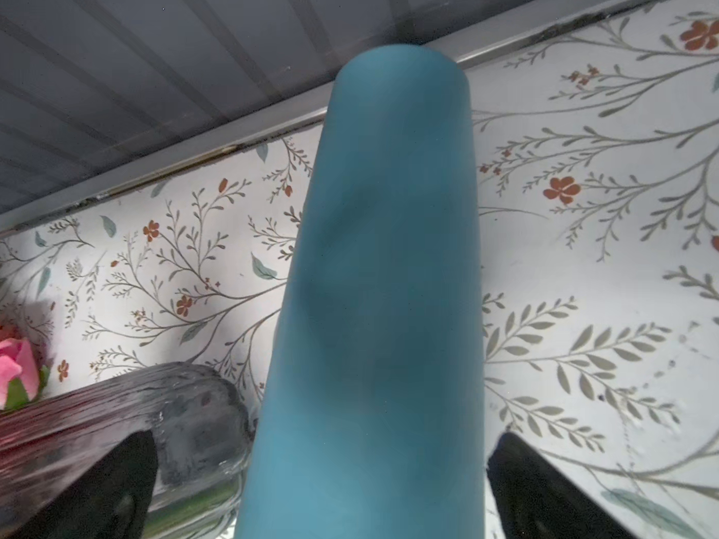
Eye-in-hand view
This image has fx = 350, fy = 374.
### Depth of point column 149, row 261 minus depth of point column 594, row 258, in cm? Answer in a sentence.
I'd say 9.6 cm.

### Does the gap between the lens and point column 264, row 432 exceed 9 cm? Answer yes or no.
yes

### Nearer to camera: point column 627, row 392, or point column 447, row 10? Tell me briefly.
Point column 627, row 392, I think.

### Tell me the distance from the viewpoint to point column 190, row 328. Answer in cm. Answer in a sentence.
It's 25.2 cm away.

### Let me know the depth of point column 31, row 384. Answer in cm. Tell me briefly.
About 28.0 cm from the camera.

